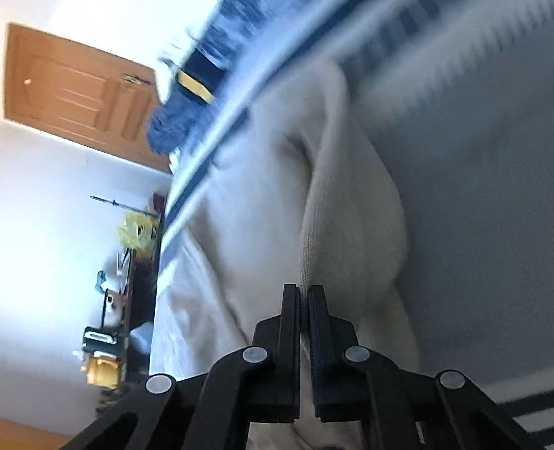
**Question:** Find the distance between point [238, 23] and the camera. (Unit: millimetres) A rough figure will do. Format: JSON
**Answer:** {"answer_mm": 739}

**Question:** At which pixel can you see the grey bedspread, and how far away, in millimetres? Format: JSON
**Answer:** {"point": [527, 194], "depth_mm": 152}

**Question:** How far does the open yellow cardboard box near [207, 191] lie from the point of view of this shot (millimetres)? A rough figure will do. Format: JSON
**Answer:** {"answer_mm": null}

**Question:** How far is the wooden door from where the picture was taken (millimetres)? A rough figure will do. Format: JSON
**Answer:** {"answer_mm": 1717}

